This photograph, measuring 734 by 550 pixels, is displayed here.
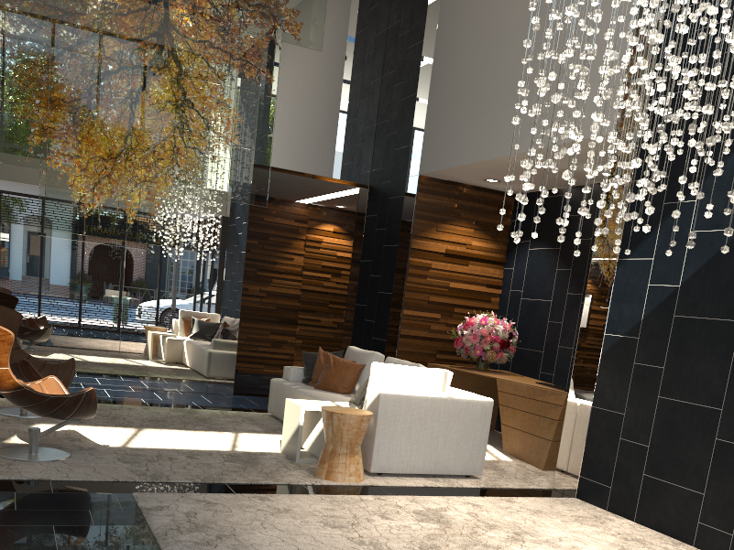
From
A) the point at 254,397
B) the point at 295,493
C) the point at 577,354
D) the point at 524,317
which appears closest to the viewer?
the point at 295,493

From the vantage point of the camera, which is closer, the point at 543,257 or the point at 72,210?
the point at 72,210

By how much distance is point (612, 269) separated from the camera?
20.2 feet

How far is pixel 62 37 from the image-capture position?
27.2 ft

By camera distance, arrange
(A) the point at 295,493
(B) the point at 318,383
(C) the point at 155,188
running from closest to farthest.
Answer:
(A) the point at 295,493 → (B) the point at 318,383 → (C) the point at 155,188

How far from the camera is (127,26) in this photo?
8543 millimetres

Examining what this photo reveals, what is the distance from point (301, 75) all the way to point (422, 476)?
18.9ft

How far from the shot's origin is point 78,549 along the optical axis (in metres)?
3.56

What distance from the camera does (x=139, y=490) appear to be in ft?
15.6

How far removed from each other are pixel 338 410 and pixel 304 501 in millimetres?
978

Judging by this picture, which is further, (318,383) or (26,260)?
(26,260)

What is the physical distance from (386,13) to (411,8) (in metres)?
0.65

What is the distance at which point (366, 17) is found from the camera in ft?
34.7

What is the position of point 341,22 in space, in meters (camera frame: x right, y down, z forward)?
(-0.31, -2.93, 10.44)

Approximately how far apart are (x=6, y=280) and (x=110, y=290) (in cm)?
109

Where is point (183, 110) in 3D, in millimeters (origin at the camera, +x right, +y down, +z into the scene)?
(-1888, -1640, 8752)

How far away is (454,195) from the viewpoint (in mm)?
9532

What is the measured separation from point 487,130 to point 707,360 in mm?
3675

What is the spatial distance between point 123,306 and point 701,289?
646 cm

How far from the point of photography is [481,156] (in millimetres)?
8163

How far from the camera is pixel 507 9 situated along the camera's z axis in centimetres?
814

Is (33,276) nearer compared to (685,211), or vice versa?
(685,211)

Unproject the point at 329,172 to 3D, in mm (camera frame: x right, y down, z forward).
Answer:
(-468, -1226, 10394)
